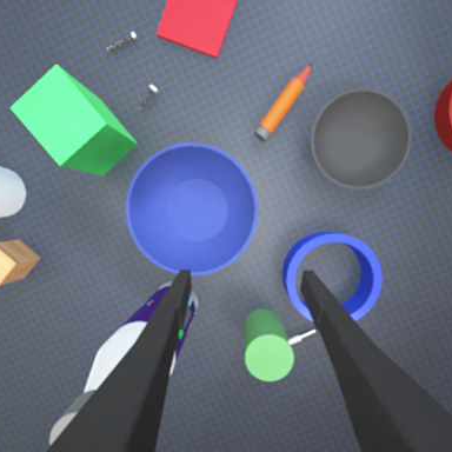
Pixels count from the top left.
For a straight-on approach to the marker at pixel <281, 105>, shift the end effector 1.5 inches right and 4.2 inches up.
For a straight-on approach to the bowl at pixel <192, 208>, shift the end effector 2.0 inches left and 0.4 inches up.
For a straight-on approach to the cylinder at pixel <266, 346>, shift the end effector 0.8 inches right and 3.3 inches down.
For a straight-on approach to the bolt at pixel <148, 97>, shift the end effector 3.7 inches left and 4.5 inches up.
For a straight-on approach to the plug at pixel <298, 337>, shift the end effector 2.4 inches right and 4.6 inches down.
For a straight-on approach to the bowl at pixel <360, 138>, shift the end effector 4.8 inches right and 3.1 inches up.
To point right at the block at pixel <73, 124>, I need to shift 5.4 inches left and 3.6 inches up.
